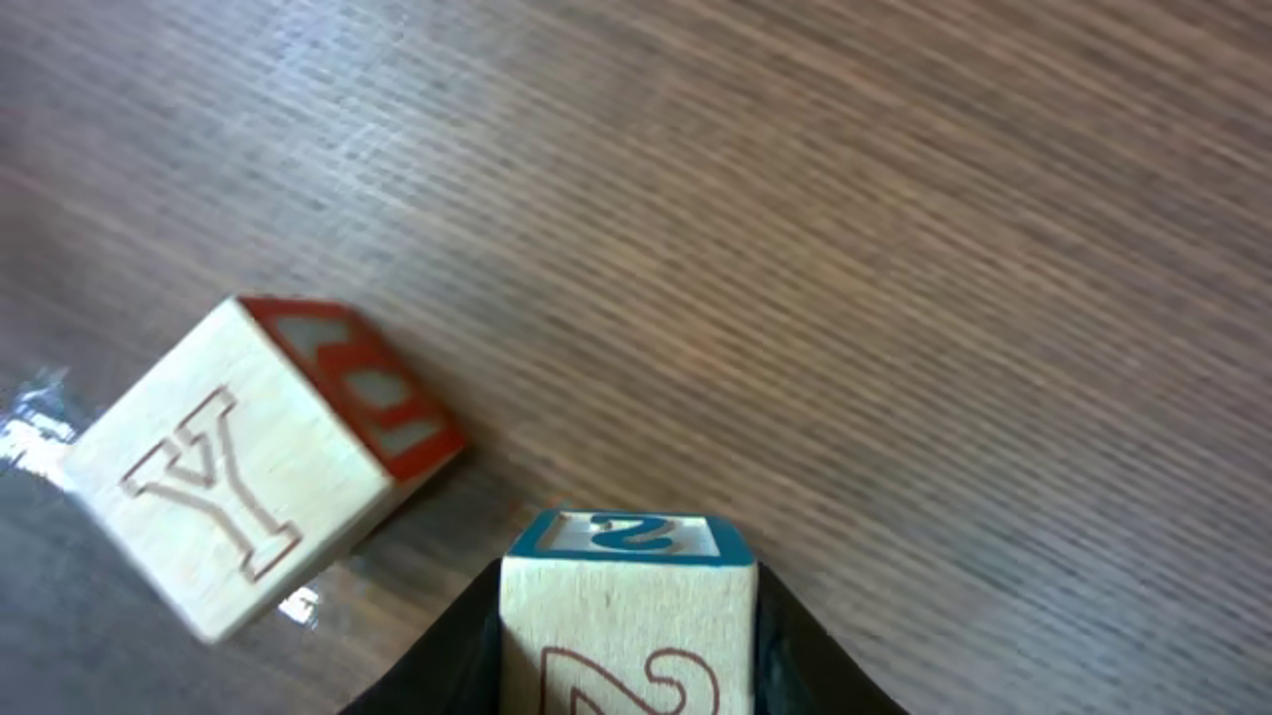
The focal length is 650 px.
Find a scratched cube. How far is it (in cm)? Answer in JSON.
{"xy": [275, 435], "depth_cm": 7.3}
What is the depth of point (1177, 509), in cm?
9.9
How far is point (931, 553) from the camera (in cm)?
10.1
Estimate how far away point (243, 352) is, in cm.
7.3
